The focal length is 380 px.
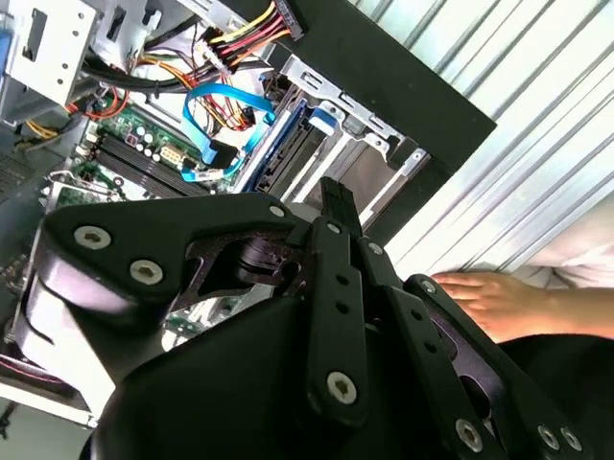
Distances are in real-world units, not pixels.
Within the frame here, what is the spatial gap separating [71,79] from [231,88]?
96 millimetres

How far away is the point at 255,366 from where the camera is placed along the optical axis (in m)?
0.070

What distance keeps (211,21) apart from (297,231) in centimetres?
13.7

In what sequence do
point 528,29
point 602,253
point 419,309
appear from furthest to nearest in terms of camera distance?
point 602,253 > point 528,29 > point 419,309

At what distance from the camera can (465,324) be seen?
4.35 inches

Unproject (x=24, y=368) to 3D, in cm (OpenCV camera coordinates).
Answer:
(-26.8, 13.4, 35.8)

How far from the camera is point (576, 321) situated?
18.97 inches

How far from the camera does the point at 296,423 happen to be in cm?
6.2

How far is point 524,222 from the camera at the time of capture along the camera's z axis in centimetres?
45.2

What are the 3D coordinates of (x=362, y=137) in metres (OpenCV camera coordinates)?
(0.036, -0.057, 0.240)

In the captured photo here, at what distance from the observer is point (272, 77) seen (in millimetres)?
342

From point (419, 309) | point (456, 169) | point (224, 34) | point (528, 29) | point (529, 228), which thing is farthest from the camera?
point (529, 228)

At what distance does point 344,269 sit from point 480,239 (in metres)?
0.418

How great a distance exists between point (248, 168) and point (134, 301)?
0.204m

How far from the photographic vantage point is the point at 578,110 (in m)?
0.383

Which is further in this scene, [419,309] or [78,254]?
[419,309]

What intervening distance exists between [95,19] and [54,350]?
0.648ft

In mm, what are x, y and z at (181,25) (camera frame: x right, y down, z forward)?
(-112, -183, 339)

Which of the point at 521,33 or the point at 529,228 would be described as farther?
the point at 529,228

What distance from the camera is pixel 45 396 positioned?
0.358 meters

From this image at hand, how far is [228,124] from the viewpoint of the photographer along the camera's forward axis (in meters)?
0.331

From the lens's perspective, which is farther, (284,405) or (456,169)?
(456,169)

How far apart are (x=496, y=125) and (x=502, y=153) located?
0.715 feet
